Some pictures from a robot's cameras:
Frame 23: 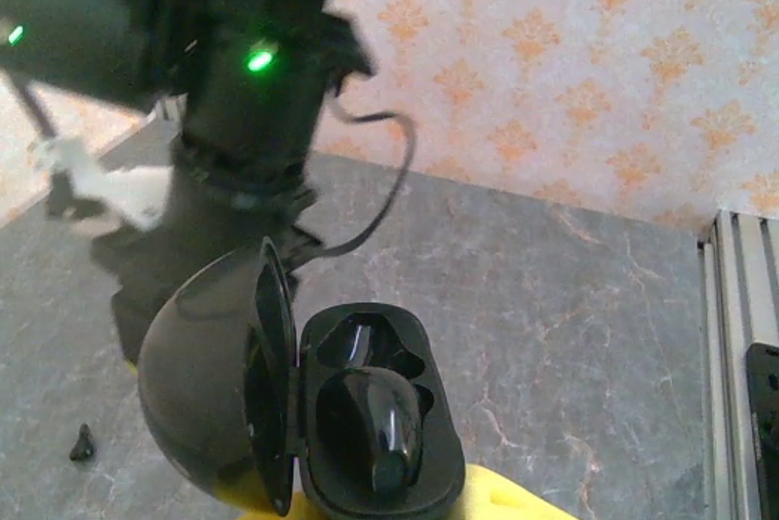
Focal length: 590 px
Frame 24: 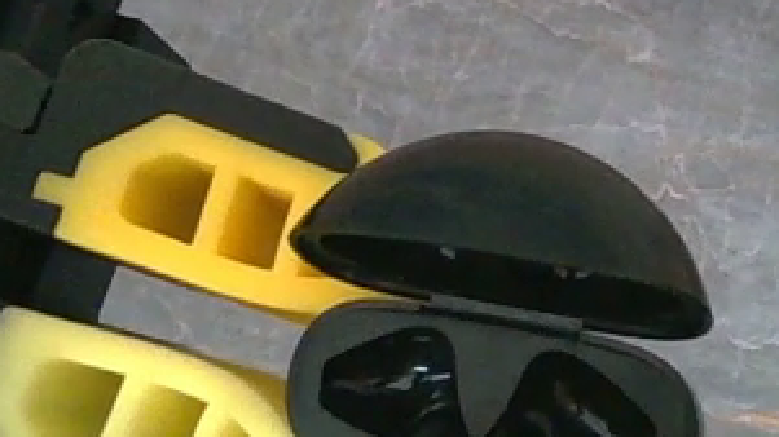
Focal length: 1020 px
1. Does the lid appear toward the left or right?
right
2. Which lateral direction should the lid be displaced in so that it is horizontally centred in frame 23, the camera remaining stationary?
right
